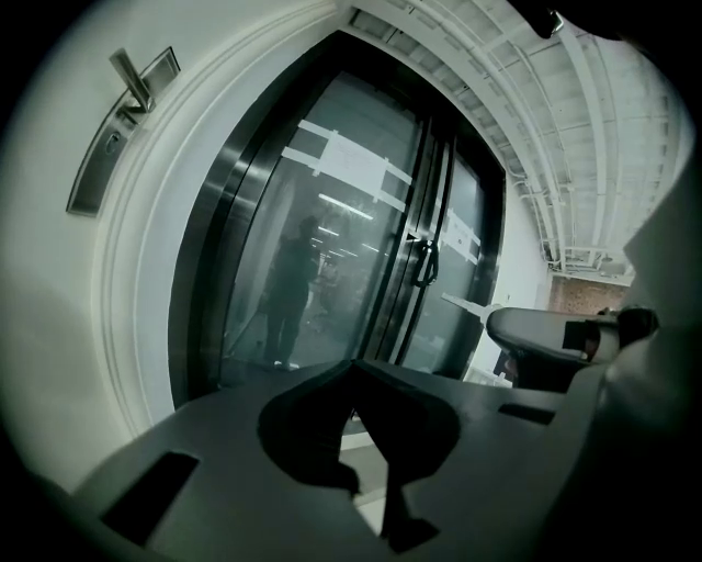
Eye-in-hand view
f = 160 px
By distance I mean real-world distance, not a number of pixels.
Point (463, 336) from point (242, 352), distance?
1.52 m
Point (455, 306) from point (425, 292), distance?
0.47 m
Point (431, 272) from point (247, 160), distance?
1.00 m
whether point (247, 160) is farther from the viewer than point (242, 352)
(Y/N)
N
